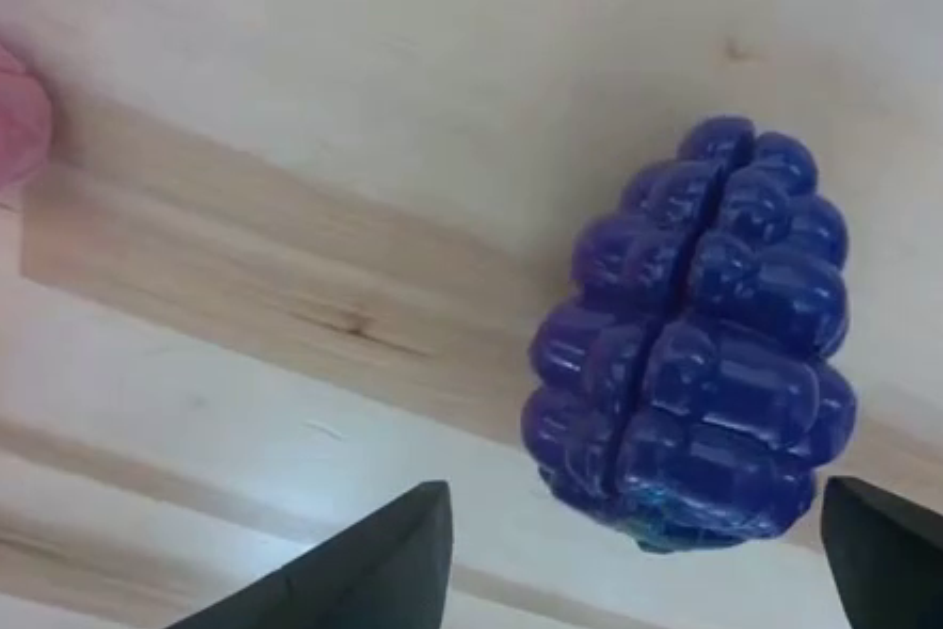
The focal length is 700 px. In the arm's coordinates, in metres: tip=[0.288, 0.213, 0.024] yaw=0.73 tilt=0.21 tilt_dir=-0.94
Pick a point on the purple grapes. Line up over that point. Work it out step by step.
Purple grapes: pixel (696, 329)
Where the gripper would land: (642, 504)
Offset right in the image ≈ 0.005 m
Offset up in the image ≈ 0.032 m
Image right, in the arm's axes = (cos(yaw), sin(yaw)) = (cos(0.73), sin(0.73)) = (0.745, 0.667)
Image up, in the arm's axes = (-sin(yaw), cos(yaw)) = (-0.667, 0.745)
Move = offset right × image right + offset up × image up = 0.005 × (0.745, 0.667) + 0.032 × (-0.667, 0.745) = (-0.018, 0.027) m
New position = tip + move = (0.288, 0.213) + (-0.018, 0.027) = (0.270, 0.240) m
Length of the move = √((-0.018)² + 0.027²) = 0.032 m
Lined up before the move (within 0.02 m)? 0.032 ≥ 0.02, so no
